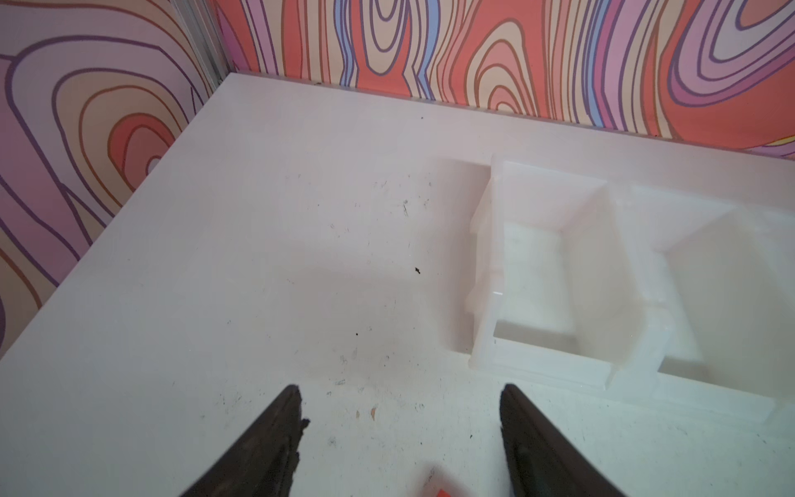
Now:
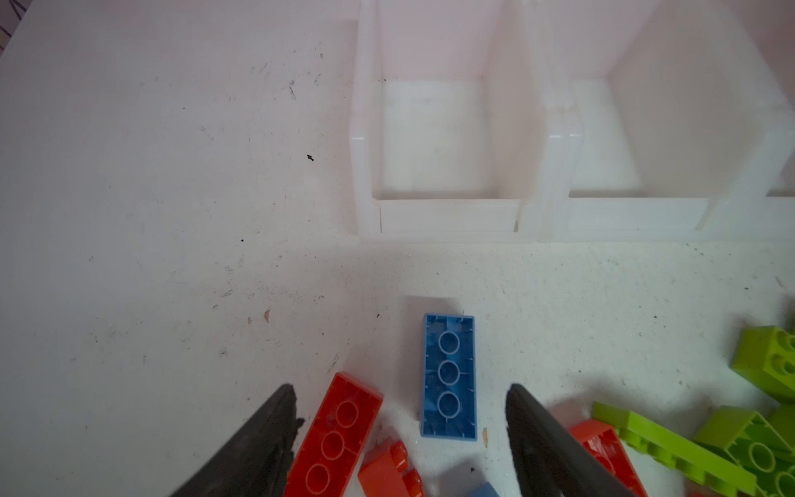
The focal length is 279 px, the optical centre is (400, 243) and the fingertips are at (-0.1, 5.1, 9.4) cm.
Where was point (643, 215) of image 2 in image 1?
[717, 401]
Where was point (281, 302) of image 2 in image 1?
[386, 402]
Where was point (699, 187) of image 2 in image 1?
[764, 384]
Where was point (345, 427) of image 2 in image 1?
out of view
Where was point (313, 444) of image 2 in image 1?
out of view
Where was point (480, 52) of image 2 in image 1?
[566, 216]
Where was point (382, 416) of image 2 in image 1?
out of view
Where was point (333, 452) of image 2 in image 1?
out of view
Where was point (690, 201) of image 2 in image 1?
[759, 398]
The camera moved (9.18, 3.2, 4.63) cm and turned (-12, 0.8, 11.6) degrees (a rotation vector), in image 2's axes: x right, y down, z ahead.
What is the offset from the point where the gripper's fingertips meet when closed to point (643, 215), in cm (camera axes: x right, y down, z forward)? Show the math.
In image 1: (717, 401)
Lens distortion: small
Corrected for the turn = (717, 401) rotated by (12, -0.8, -11.6) degrees = (705, 271)
Shift in x = 705 - 643 = 62 px
Pixels from centre = 705 - 400 = 305 px
Depth = (focal length × move right - pixels from centre × move ahead) / shift = (279 × 9.18 - 305 × 4.63) / 62 = (2561.22 - 1412.15) / 62 = 1149.07 / 62 = 18.5 cm
Right of the camera ≈ 16.2 cm
Down from the camera ≈ -1.7 cm
From the fingertips = (right, down, depth) - fingertips = (16.2, -1.7, 18.5) - (-0.1, 5.1, 9.4) = (16.3, -6.8, 9.1) cm
Between the fingers? no
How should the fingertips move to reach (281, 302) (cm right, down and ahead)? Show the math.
In image 1: (386, 402)
Lens distortion: small
Corrected for the turn = (386, 402) rotated by (12, -0.8, -11.6) degrees = (407, 332)
Shift in x = 407 - 281 = 126 px
Pixels from centre = 407 - 400 = 7 px
Depth = (focal length × move right - pixels from centre × move ahead) / shift = (279 × 9.18 - 7 × 4.63) / 126 = (2561.22 - 32.41) / 126 = 2528.81 / 126 = 20.1 cm
Right of the camera ≈ -8.6 cm
Down from the camera ≈ 4.0 cm
From the fingertips = (right, down, depth) - fingertips = (-8.6, 4.0, 20.1) - (-0.1, 5.1, 9.4) = (-8.5, -1.1, 10.7) cm
Between the fingers? no
